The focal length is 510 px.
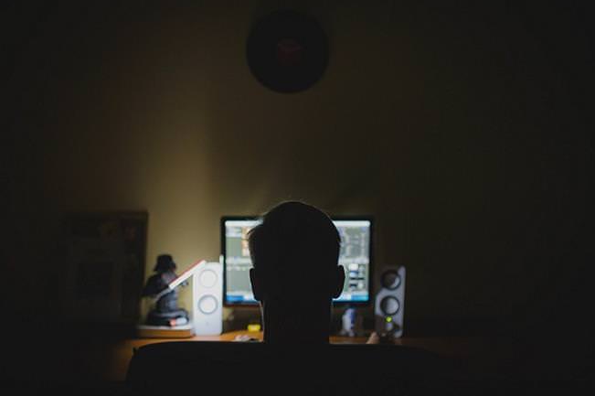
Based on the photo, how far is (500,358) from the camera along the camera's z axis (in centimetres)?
180

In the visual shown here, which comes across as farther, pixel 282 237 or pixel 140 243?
pixel 140 243

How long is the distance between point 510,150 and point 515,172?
0.32 feet

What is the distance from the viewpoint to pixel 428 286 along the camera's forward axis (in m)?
2.22

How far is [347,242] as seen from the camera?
2.09 metres

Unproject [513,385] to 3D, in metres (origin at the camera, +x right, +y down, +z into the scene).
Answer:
(0.43, 0.38, 1.02)

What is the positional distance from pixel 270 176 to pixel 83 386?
1.29 m

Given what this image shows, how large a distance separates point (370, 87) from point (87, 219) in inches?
52.2

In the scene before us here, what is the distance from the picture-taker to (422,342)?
1.98 metres

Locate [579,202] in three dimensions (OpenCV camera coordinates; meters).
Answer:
(1.23, 0.02, 2.23)

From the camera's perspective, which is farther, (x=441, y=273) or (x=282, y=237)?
(x=441, y=273)

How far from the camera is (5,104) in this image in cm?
216

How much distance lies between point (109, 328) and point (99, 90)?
3.27 ft

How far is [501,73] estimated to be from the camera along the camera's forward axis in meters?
2.20

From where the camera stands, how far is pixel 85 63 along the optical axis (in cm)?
216

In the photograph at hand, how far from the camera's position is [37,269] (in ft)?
7.12

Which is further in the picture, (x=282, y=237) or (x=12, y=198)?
(x=12, y=198)

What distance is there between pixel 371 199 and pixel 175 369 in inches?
53.0

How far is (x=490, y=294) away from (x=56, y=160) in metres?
1.96

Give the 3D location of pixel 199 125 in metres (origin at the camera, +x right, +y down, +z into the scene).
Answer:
(-0.42, -0.31, 2.18)

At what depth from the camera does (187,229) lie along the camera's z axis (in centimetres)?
219
